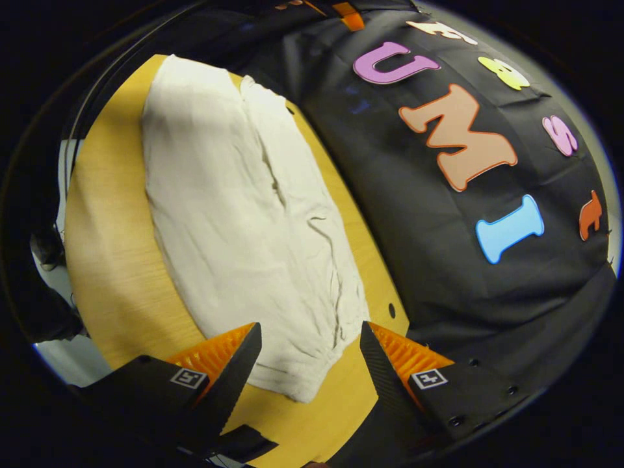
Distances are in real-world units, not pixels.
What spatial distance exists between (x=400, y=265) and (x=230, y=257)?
1.972 feet

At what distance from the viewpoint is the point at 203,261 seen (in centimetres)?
19.5

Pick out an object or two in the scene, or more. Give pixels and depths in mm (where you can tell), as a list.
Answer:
- worktop (110, 260)
- trousers (240, 214): 266 mm

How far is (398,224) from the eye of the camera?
65.9cm

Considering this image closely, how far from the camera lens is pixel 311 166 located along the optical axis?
0.560 m

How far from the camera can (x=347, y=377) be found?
0.282 m

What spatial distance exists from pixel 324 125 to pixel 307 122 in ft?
0.309

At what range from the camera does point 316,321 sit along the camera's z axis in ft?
0.902

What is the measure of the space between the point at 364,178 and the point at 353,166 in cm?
7.3

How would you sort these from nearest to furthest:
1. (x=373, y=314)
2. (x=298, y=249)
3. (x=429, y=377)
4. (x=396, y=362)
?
1. (x=429, y=377)
2. (x=396, y=362)
3. (x=298, y=249)
4. (x=373, y=314)

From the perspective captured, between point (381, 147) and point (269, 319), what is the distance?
0.715 meters

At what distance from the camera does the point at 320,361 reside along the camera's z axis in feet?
0.760

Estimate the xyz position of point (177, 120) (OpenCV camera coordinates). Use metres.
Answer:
(-0.212, -0.206, 0.234)

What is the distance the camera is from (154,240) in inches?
6.39

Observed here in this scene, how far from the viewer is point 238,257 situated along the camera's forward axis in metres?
0.233

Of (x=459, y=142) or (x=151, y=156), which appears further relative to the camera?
(x=459, y=142)

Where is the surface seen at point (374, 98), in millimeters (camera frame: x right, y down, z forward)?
(240, -602, 630)

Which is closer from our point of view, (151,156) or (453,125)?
(151,156)
